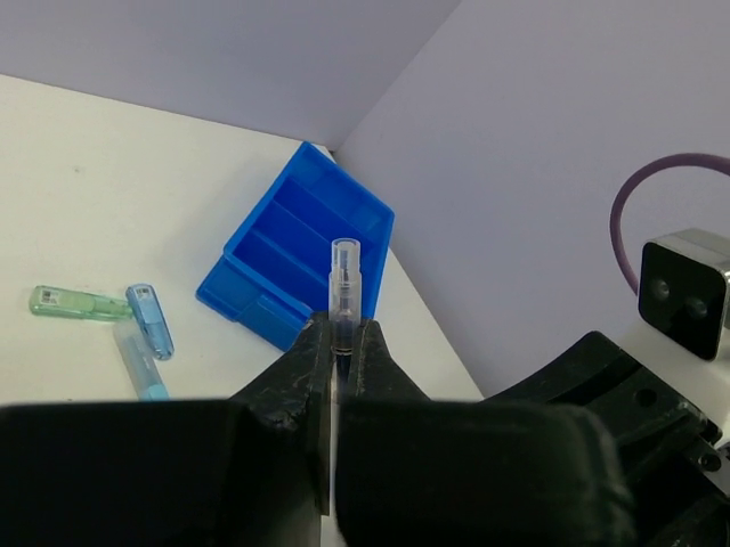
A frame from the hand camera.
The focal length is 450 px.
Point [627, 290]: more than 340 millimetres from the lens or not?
yes
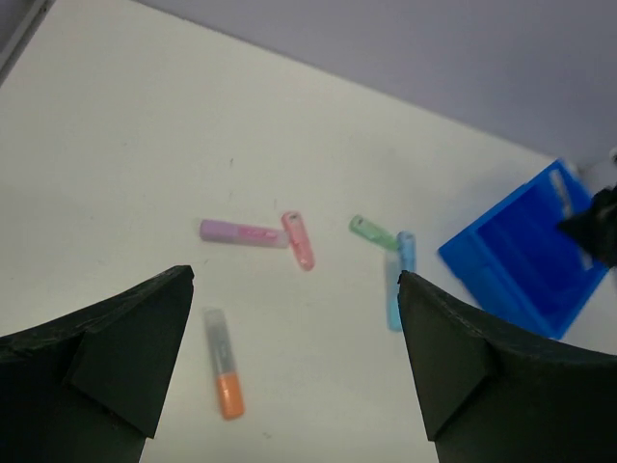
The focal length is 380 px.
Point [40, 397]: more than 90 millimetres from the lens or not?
no
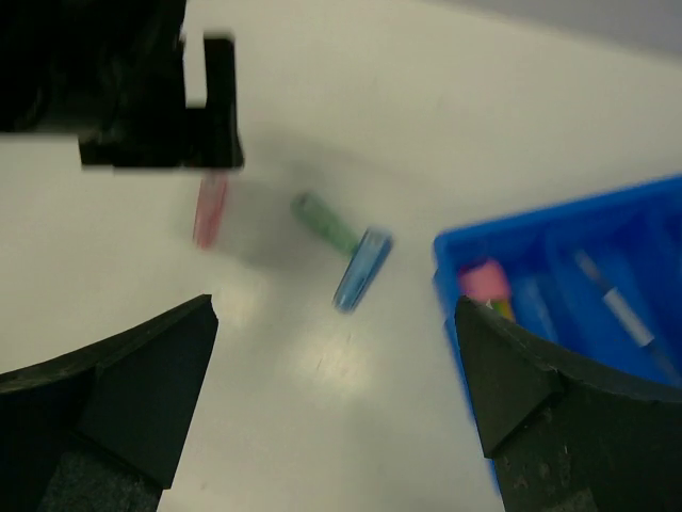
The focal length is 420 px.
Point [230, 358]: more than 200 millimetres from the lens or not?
yes
